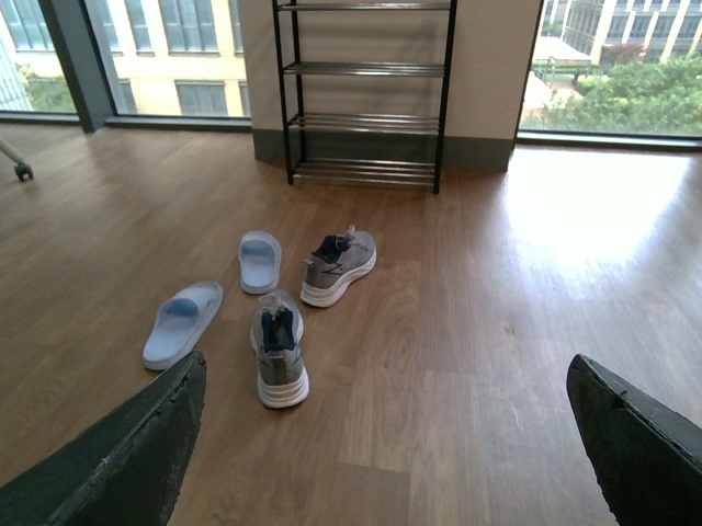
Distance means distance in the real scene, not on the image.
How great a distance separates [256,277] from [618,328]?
76.9cm

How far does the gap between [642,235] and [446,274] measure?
0.632 meters

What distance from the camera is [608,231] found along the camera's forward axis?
1246 mm

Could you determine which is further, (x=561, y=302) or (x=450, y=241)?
(x=450, y=241)

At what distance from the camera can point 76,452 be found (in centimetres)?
6.8

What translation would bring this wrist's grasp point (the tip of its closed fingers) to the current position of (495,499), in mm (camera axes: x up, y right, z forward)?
(-294, 189, 491)

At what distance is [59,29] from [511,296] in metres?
2.082

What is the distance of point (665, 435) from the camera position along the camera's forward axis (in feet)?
0.239

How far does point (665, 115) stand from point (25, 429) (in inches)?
89.15

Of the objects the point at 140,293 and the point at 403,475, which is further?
the point at 140,293

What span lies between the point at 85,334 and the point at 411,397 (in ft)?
2.143

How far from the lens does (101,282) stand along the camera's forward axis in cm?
101.9

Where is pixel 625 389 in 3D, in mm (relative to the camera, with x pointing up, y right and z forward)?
(-24, 54, 85)

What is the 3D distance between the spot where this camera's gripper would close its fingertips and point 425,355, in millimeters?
741

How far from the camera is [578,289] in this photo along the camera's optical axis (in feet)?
3.287

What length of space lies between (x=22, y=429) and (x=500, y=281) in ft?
3.163

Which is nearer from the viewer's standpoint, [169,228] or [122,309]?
[122,309]

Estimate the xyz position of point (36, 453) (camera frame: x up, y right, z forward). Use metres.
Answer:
(-0.277, -0.471, 0.648)

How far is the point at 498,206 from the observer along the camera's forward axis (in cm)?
138.9

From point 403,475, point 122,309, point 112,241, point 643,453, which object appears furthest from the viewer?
point 112,241

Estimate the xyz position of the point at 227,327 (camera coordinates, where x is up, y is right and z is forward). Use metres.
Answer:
(-0.120, -0.251, 0.888)

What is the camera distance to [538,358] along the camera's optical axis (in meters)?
0.808

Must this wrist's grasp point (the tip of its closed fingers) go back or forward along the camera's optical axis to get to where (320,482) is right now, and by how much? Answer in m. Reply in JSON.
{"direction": "forward", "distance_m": 0.513}

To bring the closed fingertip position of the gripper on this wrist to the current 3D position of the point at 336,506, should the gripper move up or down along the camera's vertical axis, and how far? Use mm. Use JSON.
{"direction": "down", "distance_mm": 299}

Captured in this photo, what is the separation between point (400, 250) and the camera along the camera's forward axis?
3.750 feet

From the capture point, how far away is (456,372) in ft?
2.565

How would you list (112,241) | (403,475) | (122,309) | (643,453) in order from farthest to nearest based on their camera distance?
1. (112,241)
2. (122,309)
3. (403,475)
4. (643,453)
